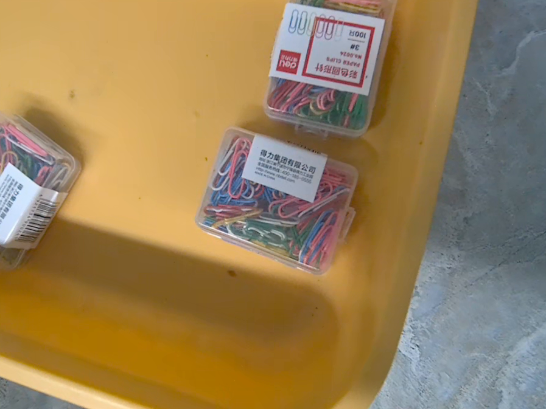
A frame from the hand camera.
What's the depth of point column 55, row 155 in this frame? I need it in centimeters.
I'd say 20.9 cm.
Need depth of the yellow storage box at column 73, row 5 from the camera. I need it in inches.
Roughly 9.3 in.
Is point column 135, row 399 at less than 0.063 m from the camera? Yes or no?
No
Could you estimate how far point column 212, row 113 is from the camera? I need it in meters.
That's 0.226 m.
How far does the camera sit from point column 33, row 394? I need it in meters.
Maybe 0.216 m.
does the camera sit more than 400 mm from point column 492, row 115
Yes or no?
No
